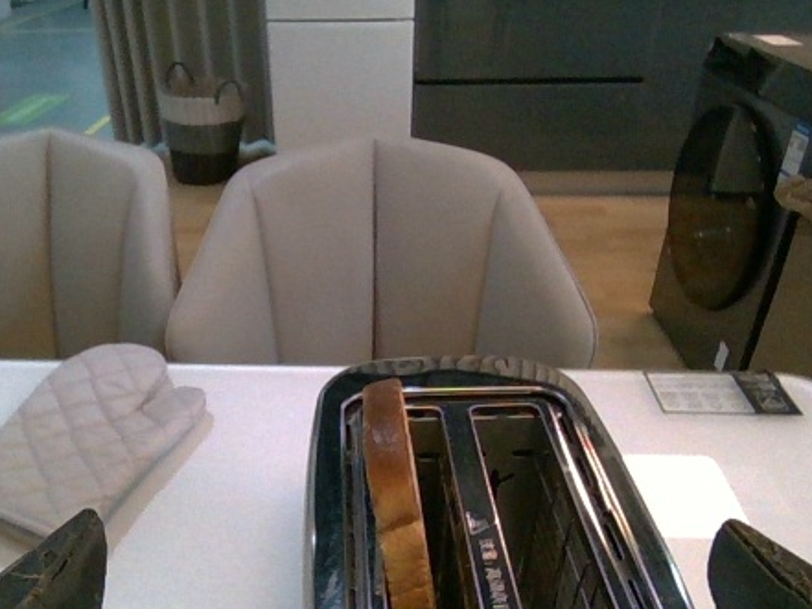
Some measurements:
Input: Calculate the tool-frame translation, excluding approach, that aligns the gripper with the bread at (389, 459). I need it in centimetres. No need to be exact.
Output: 1 cm right; 11 cm down
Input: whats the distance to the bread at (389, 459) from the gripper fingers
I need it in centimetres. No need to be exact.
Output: roughly 20 cm
